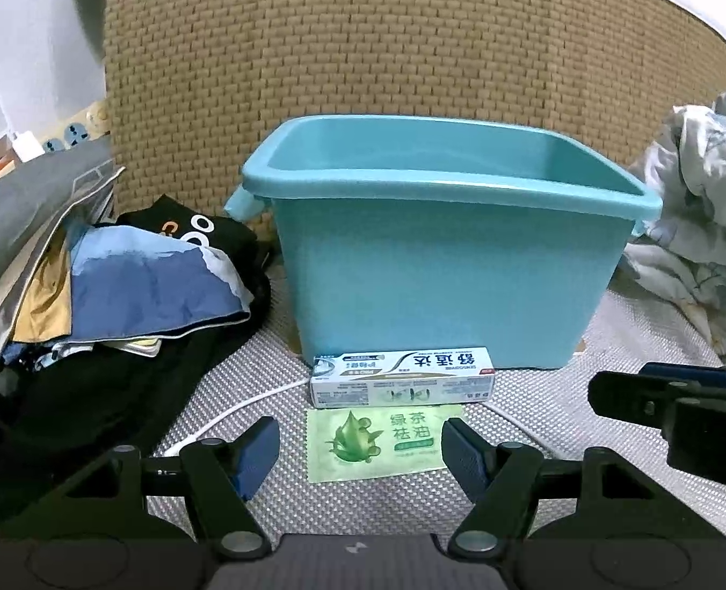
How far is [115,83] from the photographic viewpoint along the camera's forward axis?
0.372 metres

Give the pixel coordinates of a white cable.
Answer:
(239, 405)

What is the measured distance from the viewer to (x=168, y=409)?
24.5 cm

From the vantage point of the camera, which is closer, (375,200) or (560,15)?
(375,200)

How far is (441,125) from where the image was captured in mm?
332

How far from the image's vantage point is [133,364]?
254mm

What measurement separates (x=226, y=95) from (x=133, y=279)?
242 millimetres

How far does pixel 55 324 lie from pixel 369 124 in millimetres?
298

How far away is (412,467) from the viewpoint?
22.1 cm

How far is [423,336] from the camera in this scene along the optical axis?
26.7 cm

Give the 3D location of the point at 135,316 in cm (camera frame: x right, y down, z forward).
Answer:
(-17.1, 1.3, 26.7)

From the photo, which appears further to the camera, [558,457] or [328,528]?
[558,457]

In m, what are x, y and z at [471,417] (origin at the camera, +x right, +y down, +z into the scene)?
(0.073, 0.081, 0.254)

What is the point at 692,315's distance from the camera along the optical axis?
303 mm

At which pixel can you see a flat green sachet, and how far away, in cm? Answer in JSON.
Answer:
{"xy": [383, 440], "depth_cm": 23.8}

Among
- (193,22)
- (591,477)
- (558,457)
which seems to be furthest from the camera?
(193,22)

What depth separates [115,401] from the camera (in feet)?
0.745

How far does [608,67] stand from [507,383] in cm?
42.6

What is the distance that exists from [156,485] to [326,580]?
56 millimetres

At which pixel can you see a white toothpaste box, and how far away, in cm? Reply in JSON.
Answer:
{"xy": [402, 379], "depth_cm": 25.3}

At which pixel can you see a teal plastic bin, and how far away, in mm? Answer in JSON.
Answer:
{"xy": [444, 284], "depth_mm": 242}
